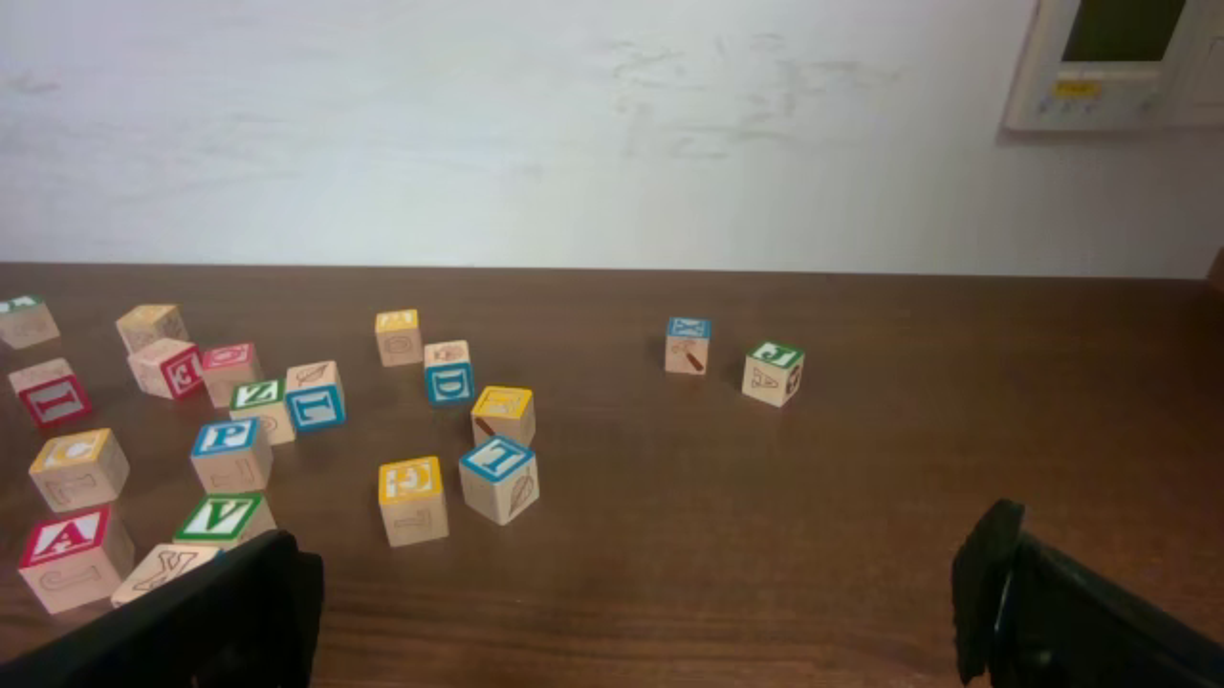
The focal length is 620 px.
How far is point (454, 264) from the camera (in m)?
0.645
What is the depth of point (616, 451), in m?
0.388
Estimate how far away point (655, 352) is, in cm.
49.6
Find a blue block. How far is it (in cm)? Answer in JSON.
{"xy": [448, 379], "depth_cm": 42.4}
